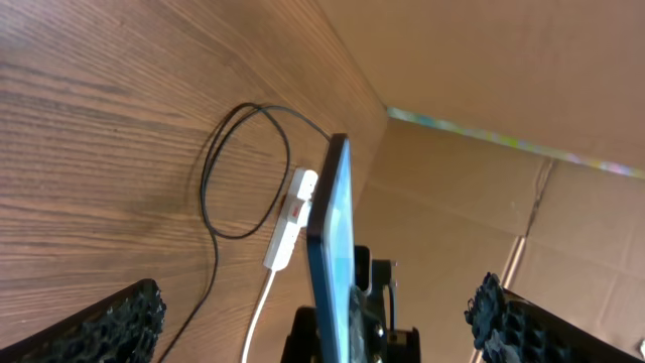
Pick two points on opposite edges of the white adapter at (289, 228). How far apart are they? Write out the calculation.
Physical span ≈ 21.0 cm
Endpoints: (275, 270), (310, 169)
Apparent span = √((310 - 275)² + (270 - 169)²) = 107 px
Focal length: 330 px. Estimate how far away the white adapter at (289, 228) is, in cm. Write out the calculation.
Depth = focal length · physical span / apparent span = 330 · 21.0 / 107 = 64.8 cm
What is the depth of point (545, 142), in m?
0.758
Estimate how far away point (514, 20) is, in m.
0.411
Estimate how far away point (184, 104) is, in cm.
38.0
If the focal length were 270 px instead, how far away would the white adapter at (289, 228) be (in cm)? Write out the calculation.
Depth = focal length · physical span / apparent span = 270 · 21.0 / 107 = 53.0 cm
